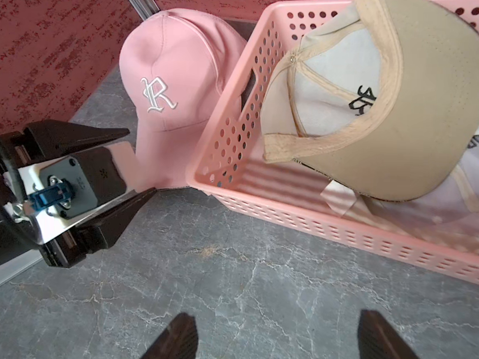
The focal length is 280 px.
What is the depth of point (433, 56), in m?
0.260
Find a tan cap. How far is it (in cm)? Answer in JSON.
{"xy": [394, 151], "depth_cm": 27.5}
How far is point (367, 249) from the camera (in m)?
0.261
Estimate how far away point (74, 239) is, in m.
0.218
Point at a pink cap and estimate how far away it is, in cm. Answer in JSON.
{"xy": [183, 48], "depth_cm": 35.1}
